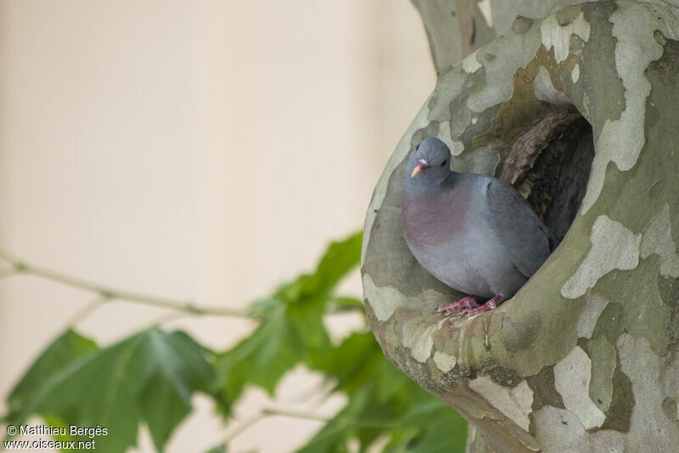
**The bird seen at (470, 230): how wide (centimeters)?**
around 14.6cm

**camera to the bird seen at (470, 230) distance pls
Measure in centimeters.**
around 148.8cm

